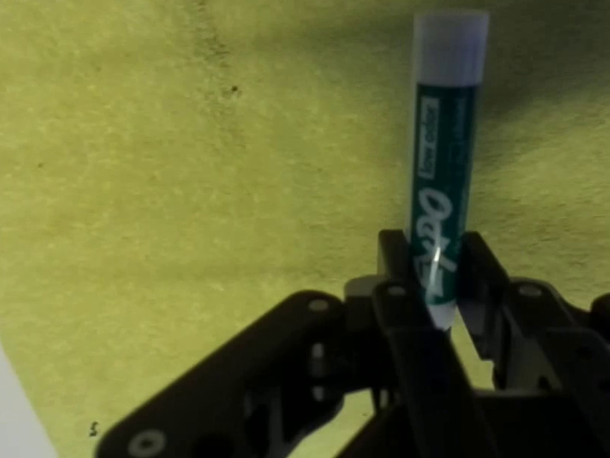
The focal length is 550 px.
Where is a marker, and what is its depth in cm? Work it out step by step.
Position in the image: (445, 137)
Endpoints: (412, 167), (471, 171)
Apparent size = sqrt((471 - 412)**2 + (171 - 167)**2) = 59 px
Physical size ~ 1.6 cm
Distance = focal length * physical size / apparent size = 550 * 1.6 / 59 = 14.9 cm
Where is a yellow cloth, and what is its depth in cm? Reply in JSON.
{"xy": [150, 182], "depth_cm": 22.9}
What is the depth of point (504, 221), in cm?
21.6
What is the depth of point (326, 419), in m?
0.121
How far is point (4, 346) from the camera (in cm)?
29.0
